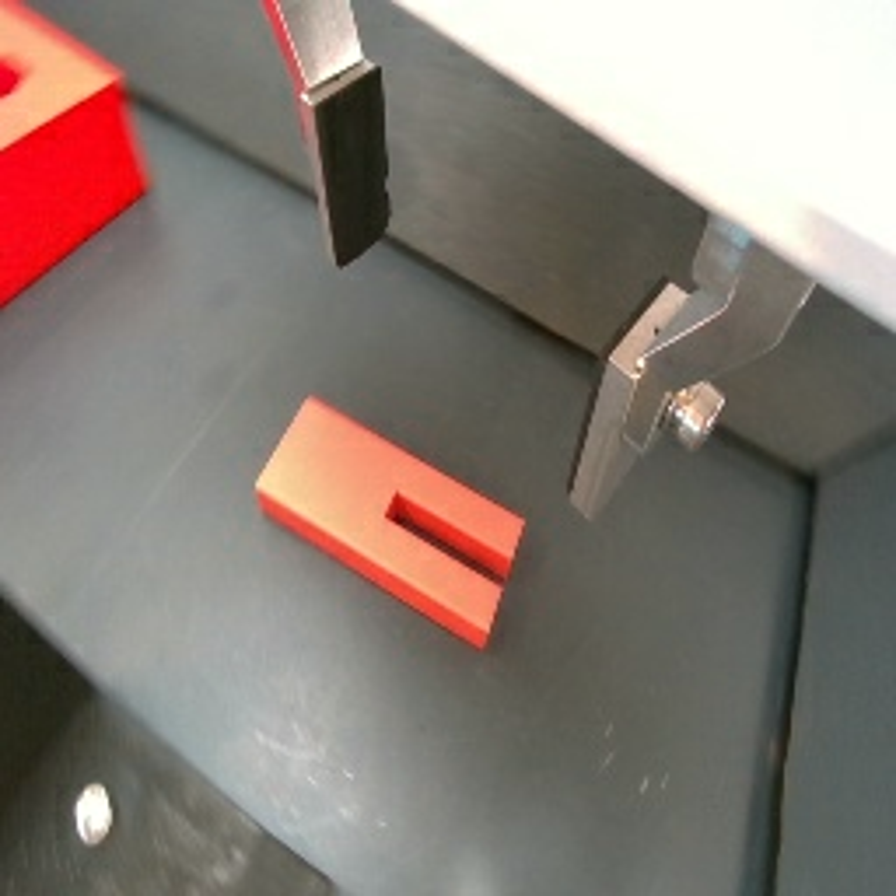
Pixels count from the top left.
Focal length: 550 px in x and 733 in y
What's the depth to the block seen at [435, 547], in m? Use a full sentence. In this image, the depth of the block seen at [435, 547] is roughly 0.225 m.
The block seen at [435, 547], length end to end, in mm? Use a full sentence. The longest side of the block seen at [435, 547] is approximately 99 mm.
